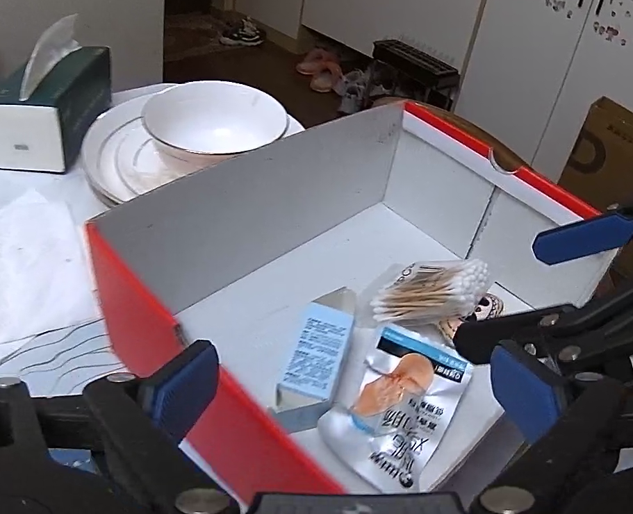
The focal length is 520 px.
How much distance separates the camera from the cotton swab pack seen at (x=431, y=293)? 13.7 inches
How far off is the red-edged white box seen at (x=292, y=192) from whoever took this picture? 14.9 inches
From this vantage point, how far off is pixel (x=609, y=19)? 56.2 inches
